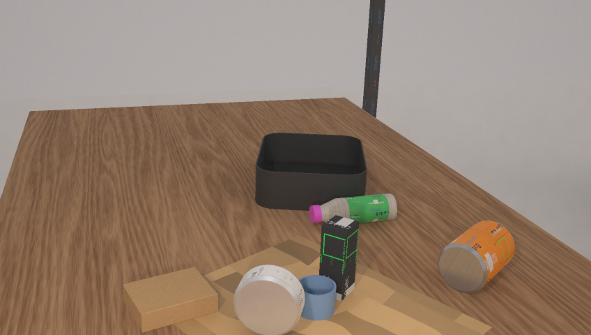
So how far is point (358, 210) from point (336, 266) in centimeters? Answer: 23.7 cm.
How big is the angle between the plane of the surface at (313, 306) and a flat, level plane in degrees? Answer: 89 degrees.
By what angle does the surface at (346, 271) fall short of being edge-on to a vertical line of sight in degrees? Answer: 0 degrees.
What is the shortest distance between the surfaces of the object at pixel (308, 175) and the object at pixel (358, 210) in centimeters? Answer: 1.8 cm.
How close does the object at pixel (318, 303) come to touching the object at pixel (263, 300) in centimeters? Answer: 1.7 cm.
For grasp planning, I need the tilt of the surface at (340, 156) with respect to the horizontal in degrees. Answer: 90 degrees.
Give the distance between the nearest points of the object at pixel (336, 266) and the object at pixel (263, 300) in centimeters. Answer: 7.9 cm.
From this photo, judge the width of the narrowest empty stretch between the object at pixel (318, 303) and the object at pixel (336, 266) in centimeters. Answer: 1.0 cm.
